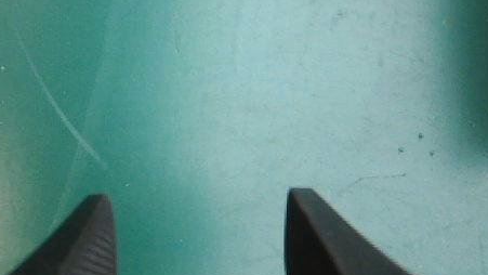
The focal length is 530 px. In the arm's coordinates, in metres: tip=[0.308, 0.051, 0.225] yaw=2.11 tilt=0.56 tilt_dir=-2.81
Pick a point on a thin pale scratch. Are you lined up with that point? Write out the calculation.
Thin pale scratch: pixel (73, 130)
Spot straight below the gripper: (159, 209)
Gap right in the picture ≈ -0.044 m
Gap up in the picture ≈ 0.041 m
Picture right, in the arm's axes = (cos(yaw), sin(yaw)) = (cos(2.11), sin(2.11)) = (-0.513, 0.858)
Picture up, in the arm's axes = (-sin(yaw), cos(yaw)) = (-0.858, -0.513)
Move = gap right × picture right + gap up × picture up = -0.044 × (-0.513, 0.858) + 0.041 × (-0.858, -0.513) = (-0.013, -0.059) m
Goal = tip + move = (0.308, 0.051) + (-0.013, -0.059) = (0.295, -0.008) m
Distance to move = √((-0.013)² + (-0.059)²) = 0.060 m
Lined up (within 0.02 m)? 0.060 ≥ 0.02, so no
